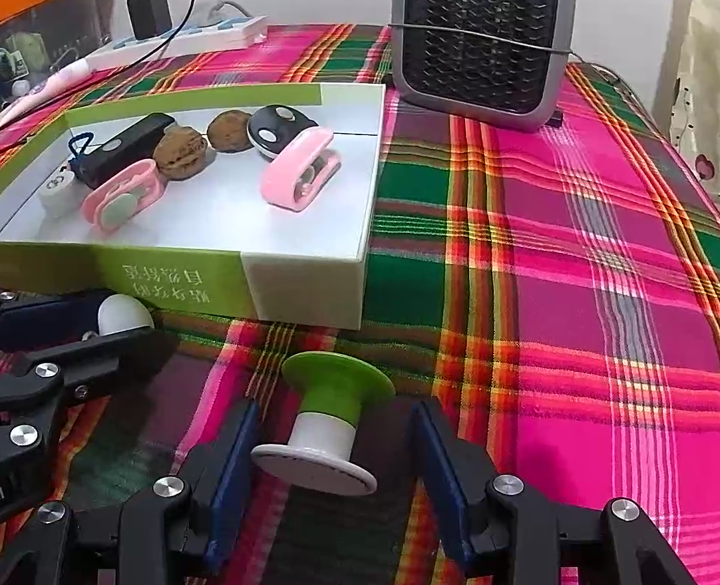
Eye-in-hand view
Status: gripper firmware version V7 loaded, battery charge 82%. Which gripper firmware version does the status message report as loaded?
The status message reports that gripper firmware version V7 is loaded.
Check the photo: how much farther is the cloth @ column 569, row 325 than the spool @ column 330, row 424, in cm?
4.8
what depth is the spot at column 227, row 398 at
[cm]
12.9
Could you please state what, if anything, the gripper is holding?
Nothing is clearly gripped; the jaws are open.
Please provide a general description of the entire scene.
A table covered with a colourful plaid cloth holds a shallow green and white box containing walnuts, pink clip-like items and several other small objects. A grey appliance with a dark grille stands towards the back, near a white power strip. In the foreground, black gripper jaws are positioned on either side of a green and white spool-shaped object.
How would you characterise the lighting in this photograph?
Bright and fairly even indoor lighting.
